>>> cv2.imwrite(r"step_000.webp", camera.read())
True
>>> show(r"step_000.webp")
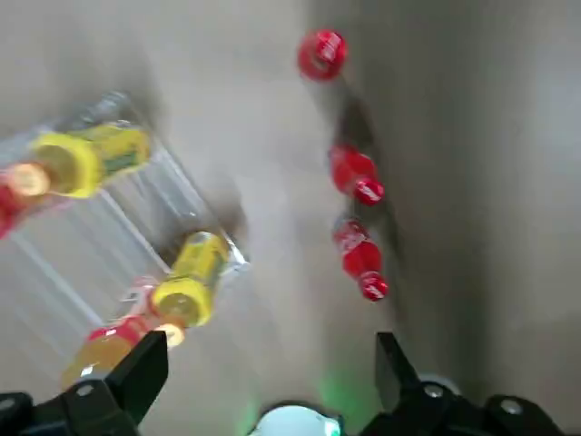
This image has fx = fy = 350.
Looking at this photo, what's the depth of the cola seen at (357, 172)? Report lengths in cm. about 36.8 centimetres
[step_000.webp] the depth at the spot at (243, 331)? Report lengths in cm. about 62.5 centimetres
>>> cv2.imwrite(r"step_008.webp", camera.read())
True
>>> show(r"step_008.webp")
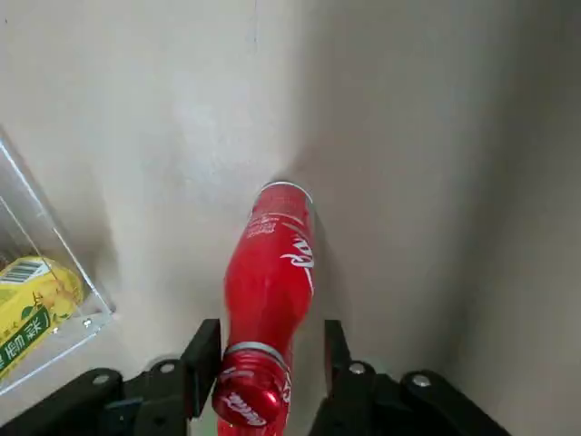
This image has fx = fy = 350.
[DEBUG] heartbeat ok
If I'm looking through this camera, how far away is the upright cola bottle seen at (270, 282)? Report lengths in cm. about 16.9 centimetres
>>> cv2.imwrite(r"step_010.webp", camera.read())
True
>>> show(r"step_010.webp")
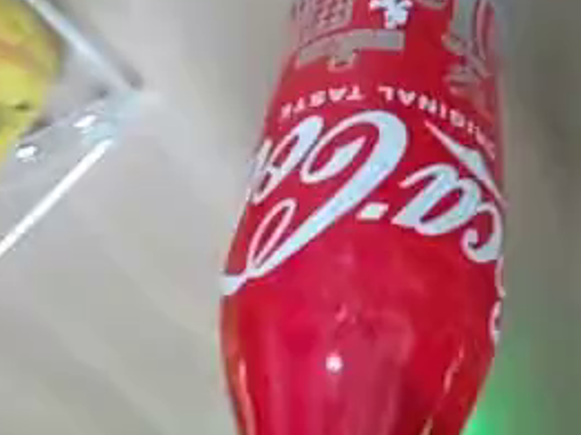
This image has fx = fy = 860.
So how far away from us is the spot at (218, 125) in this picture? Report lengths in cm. about 39.2 centimetres
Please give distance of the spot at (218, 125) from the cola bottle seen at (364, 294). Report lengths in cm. about 26.6 centimetres
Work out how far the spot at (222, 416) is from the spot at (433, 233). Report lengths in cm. about 48.1 centimetres
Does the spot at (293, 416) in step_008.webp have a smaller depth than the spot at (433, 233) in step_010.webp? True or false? false
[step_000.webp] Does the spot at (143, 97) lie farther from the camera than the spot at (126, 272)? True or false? false
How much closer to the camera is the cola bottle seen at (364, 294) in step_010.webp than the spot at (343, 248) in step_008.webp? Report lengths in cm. 17.7 centimetres
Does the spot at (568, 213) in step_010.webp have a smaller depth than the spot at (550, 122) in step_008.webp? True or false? false
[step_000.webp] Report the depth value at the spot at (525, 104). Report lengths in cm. about 49.2 centimetres
